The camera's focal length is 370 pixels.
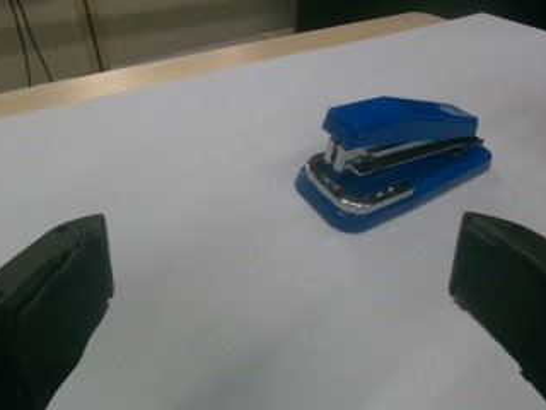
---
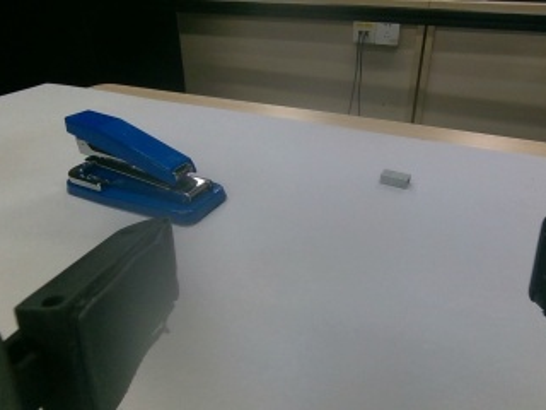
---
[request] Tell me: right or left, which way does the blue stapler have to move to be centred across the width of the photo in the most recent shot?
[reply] right
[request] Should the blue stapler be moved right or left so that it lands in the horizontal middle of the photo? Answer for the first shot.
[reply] left
